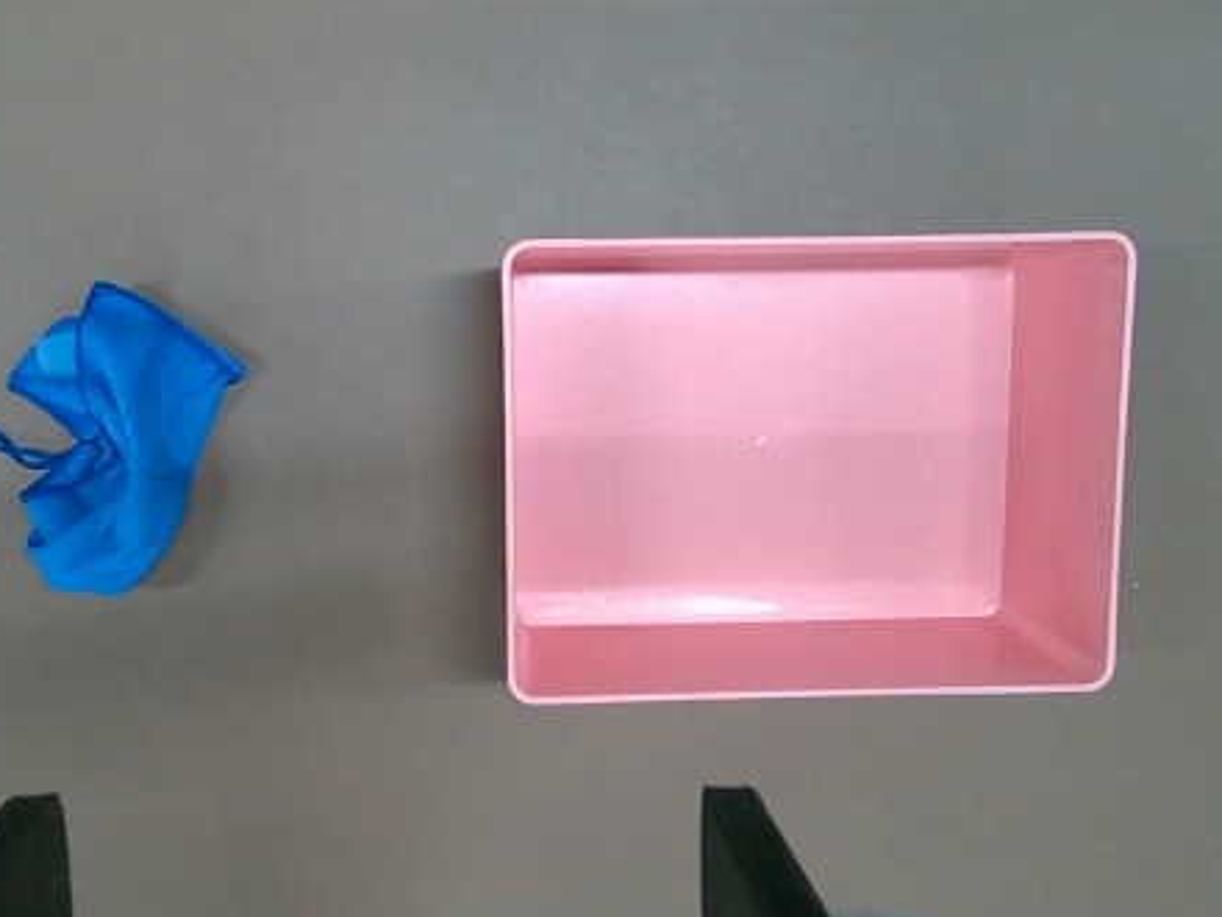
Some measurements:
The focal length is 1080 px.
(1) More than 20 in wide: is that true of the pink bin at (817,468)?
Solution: Nope.
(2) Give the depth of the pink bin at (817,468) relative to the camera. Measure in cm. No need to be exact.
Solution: 65 cm.
